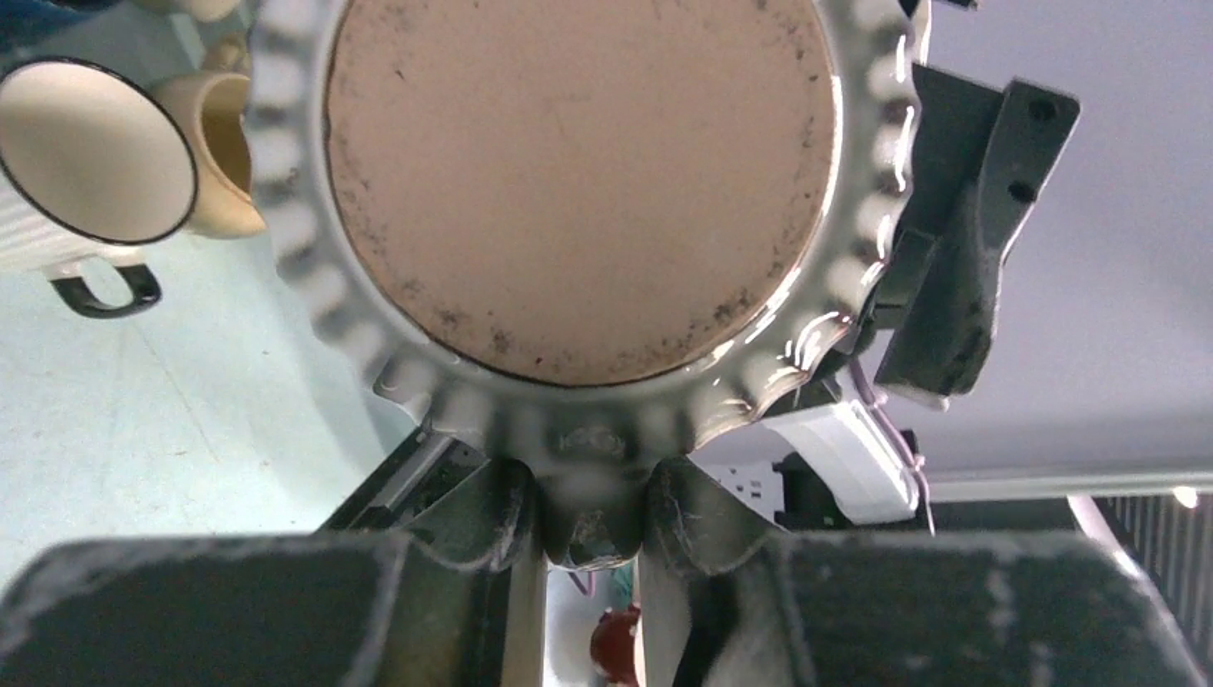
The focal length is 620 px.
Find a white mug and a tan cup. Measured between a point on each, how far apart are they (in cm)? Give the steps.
White mug: at (99, 172), depth: about 31.3 cm
Tan cup: at (203, 96), depth: about 35.4 cm
Difference across the image: about 6.2 cm
Depth difference = 35.4 - 31.3 = 4.1 cm
Straight-line distance = sqrt(difference across the image^2 + depth difference^2) = sqrt(6.2^2 + 4.1^2) = 7.4 cm
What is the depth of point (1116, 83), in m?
0.578
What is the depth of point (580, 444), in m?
0.098
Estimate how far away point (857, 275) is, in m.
0.096
